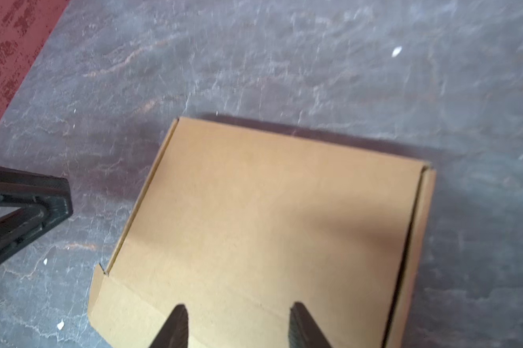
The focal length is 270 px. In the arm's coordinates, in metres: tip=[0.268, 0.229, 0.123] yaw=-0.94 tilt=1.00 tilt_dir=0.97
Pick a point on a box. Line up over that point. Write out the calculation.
Box: pixel (269, 221)
Going straight down, the gripper lands at: (305, 312)
Error right in the image ≈ -0.008 m
Error up in the image ≈ 0.052 m
Image right, in the arm's axes = (cos(yaw), sin(yaw)) = (cos(-0.94), sin(-0.94)) = (0.590, -0.808)
Image up, in the arm's axes = (-sin(yaw), cos(yaw)) = (0.808, 0.590)
Move = error right × image right + error up × image up = -0.008 × (0.590, -0.808) + 0.052 × (0.808, 0.590) = (0.037, 0.037) m
Goal = tip + move = (0.268, 0.229) + (0.037, 0.037) = (0.305, 0.266) m
Distance to move = √(0.037² + 0.037²) = 0.052 m
Lined up before the move (within 0.02 m)? 0.052 ≥ 0.02, so no
